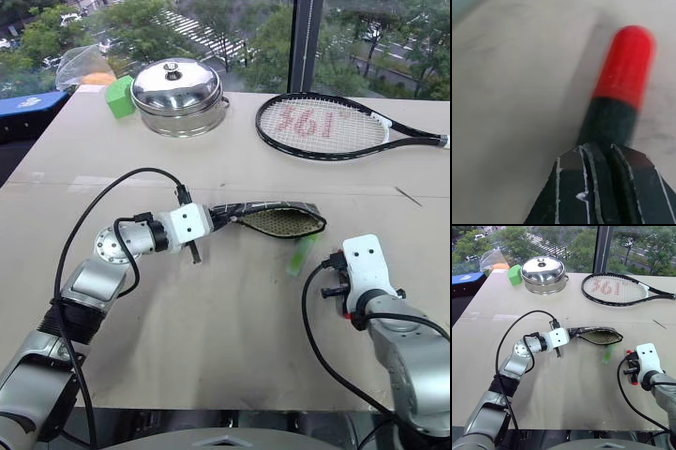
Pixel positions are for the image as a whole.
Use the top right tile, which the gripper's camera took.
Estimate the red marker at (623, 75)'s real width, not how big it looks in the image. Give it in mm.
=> 16 millimetres
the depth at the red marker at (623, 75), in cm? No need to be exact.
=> Depth: 10 centimetres.
